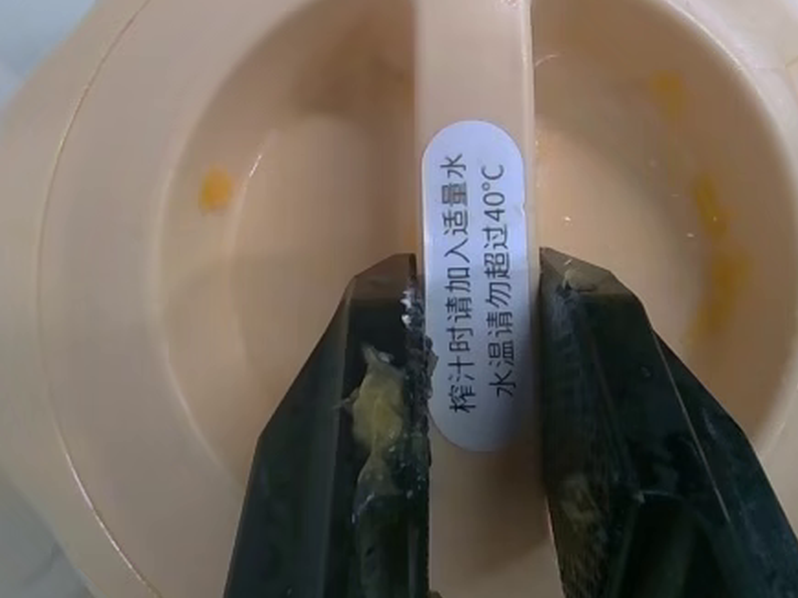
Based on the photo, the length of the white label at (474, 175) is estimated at 4 centimeters.
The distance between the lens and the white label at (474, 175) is 9 centimeters.
